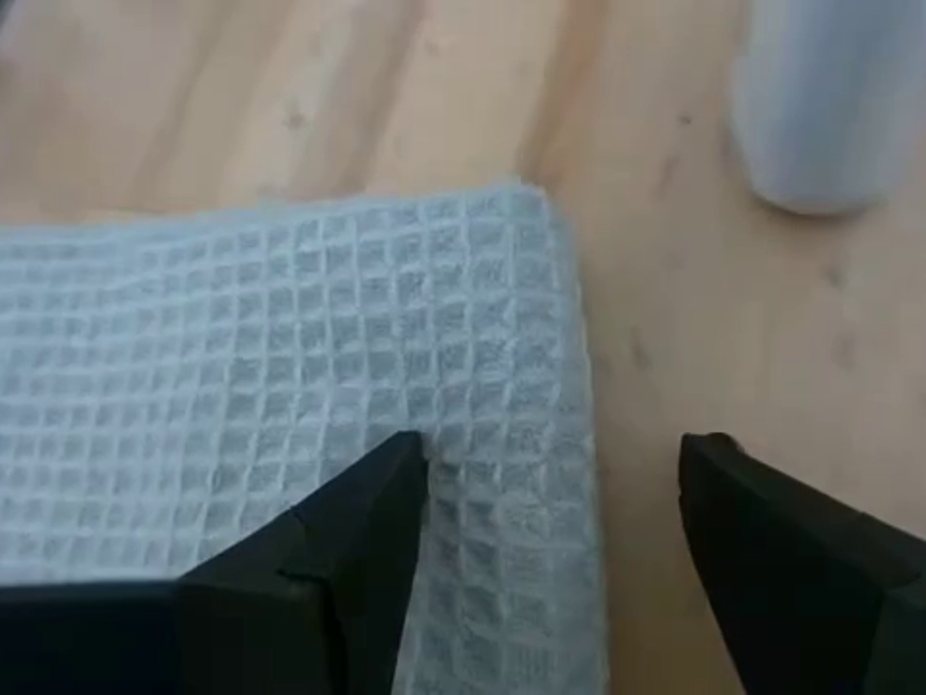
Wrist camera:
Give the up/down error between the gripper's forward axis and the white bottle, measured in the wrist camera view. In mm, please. up: 63
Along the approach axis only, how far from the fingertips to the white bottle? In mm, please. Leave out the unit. 7
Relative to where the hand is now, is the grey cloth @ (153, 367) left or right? left
